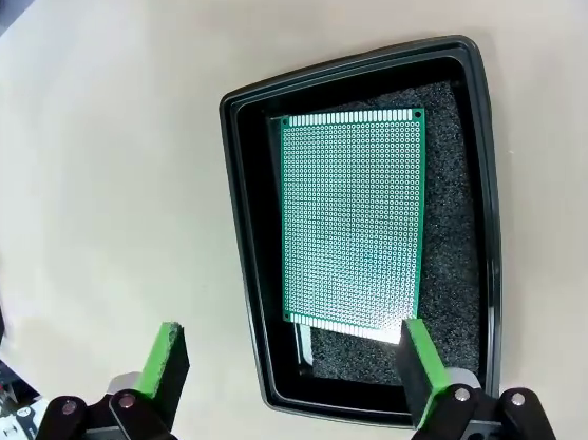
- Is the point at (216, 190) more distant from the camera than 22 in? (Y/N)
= N
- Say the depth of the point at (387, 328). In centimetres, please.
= 19.3
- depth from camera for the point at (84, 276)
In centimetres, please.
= 35.0
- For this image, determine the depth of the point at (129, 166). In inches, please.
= 11.5
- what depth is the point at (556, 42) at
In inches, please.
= 5.7
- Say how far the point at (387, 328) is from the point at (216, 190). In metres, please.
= 0.141
